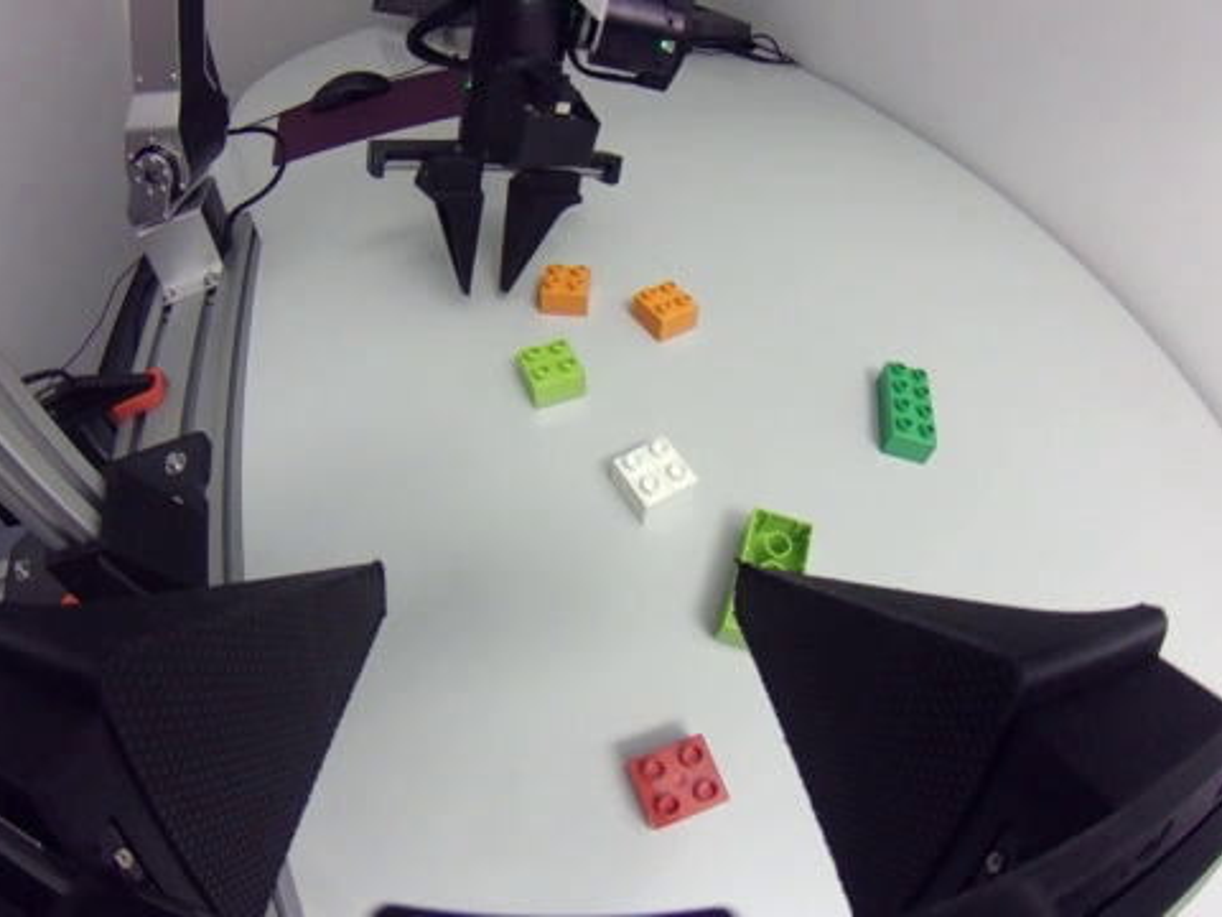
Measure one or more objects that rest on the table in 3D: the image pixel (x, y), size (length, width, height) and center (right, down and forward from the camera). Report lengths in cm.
white toy brick: [650, 475]; [3.3, 3.1, 2.2]; [2.0, 1.3, 29.1] cm
lime green toy brick: [551, 373]; [3.2, 3.1, 2.3]; [-3.5, -4.7, 33.1] cm

